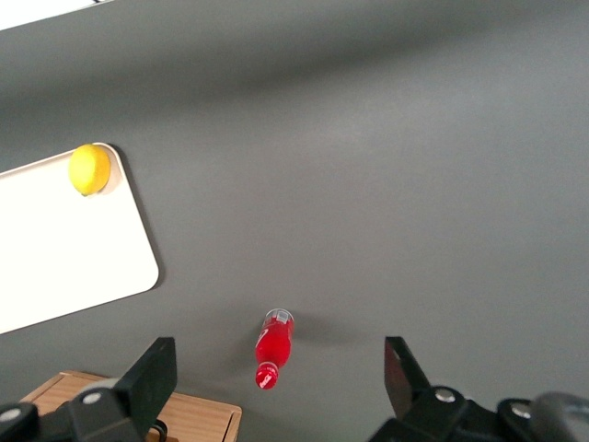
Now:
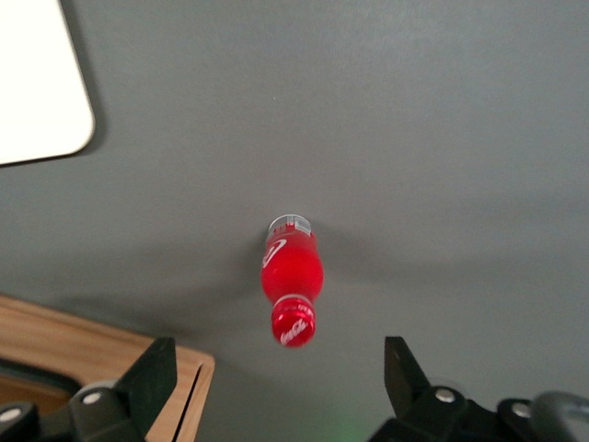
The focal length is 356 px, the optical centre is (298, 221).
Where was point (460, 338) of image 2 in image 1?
hidden
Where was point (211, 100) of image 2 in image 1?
[221, 250]
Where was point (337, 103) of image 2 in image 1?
[293, 241]
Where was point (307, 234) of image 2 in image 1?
[284, 322]
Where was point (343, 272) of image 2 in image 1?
[315, 341]
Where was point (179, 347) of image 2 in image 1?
[218, 401]
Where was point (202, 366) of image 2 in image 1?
[233, 413]
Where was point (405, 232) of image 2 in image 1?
[350, 311]
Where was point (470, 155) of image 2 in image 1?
[381, 259]
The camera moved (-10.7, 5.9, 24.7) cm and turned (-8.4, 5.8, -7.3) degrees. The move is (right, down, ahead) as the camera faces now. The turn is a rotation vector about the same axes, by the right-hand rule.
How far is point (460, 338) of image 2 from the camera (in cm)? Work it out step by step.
In image 1: hidden, so can't triangulate
Depth by eye ≈ 43.8 cm
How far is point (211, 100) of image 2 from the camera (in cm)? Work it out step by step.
In image 1: (221, 250)
Lens distortion: small
Corrected for the turn = (221, 250) rotated by (8.4, -5.8, 7.3) degrees = (182, 185)
Disparity in y = 185 - 100 = 85 px
Pixels from centre = 185 - 221 = -36 px
Depth = (focal length · move down - pixels from centre · move ahead) / disparity = (356 · 5.9 - (-36) · 24.7) / 85 = (2100.4 - (-889.2)) / 85 = 2989.6 / 85 = 35.2 cm
